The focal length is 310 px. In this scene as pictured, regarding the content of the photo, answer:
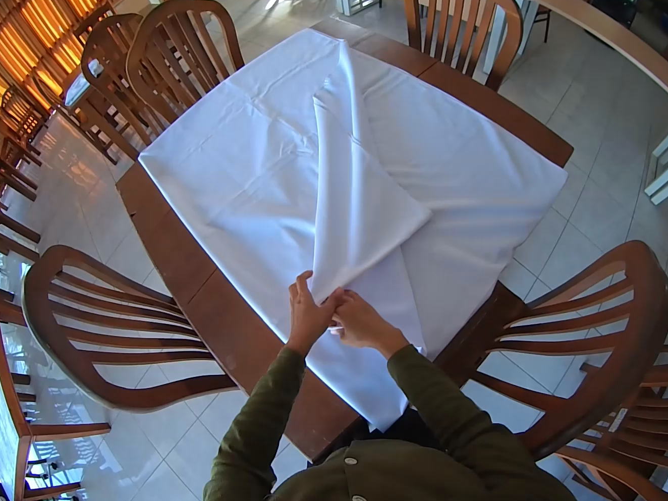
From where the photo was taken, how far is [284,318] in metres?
0.58

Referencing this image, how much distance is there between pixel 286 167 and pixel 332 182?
0.13 m

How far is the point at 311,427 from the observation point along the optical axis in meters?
0.53

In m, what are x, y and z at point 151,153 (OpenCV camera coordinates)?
(-0.581, -0.304, 0.826)

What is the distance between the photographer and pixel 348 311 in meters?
0.49

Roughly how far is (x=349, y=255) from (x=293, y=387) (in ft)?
0.91

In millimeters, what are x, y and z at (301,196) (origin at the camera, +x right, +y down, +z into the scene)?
(-71, -117, 671)

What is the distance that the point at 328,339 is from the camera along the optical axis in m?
0.55

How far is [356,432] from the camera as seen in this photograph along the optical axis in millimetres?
513

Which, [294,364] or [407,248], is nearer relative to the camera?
[294,364]

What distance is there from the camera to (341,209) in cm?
63.2

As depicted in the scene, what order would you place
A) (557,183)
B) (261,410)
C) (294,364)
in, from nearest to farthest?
(261,410)
(294,364)
(557,183)

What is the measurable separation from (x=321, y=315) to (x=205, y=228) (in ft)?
1.27

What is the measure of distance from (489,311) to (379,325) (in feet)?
1.73

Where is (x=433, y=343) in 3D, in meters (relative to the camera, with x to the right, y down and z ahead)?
(0.178, 0.170, 0.528)

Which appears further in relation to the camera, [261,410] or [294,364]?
[294,364]

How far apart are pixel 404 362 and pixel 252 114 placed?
738mm

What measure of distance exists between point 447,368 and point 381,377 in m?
0.39

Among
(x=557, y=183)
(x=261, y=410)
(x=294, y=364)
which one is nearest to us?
(x=261, y=410)

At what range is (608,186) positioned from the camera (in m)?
1.24

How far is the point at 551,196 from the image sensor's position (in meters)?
0.58

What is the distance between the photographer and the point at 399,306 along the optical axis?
56.1 cm
